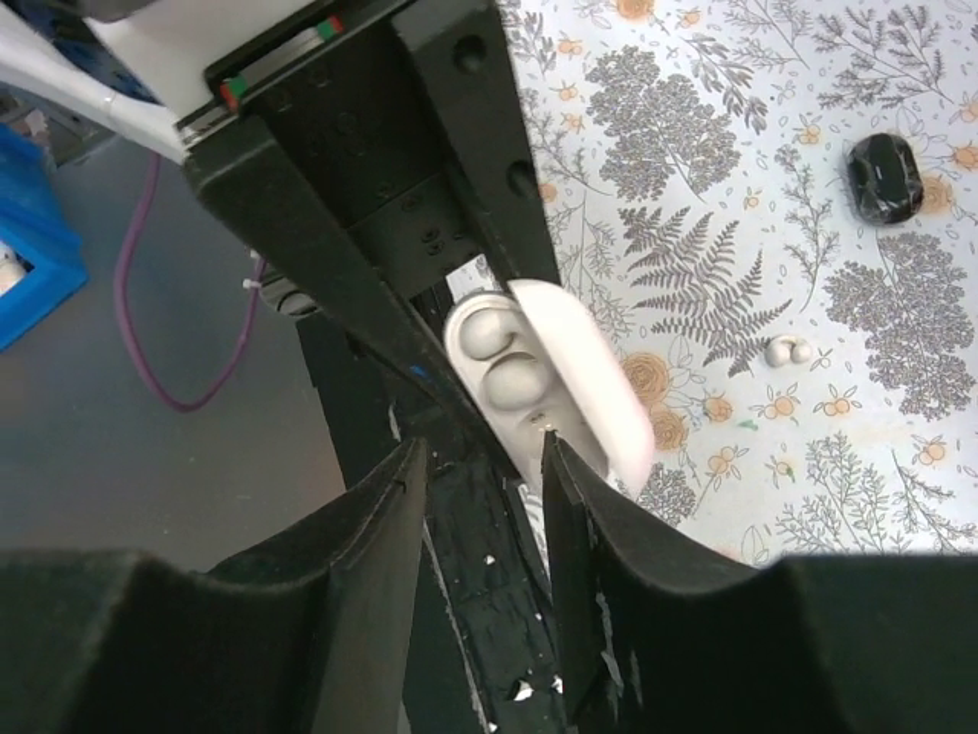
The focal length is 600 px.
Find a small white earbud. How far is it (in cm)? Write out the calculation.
Position in the image: (517, 381)
Edge pixels: (493, 407), (539, 361)
Size in the image = √((539 - 493)² + (407 - 361)²) = 65 px
True size ≈ 1.7 cm
Depth = focal length · true size / size in the image = 600 · 1.7 / 65 = 15.7 cm
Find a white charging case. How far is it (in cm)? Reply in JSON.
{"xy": [589, 404], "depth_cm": 14.6}
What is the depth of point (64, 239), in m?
0.59
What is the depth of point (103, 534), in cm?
53.1
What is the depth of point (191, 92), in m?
0.13
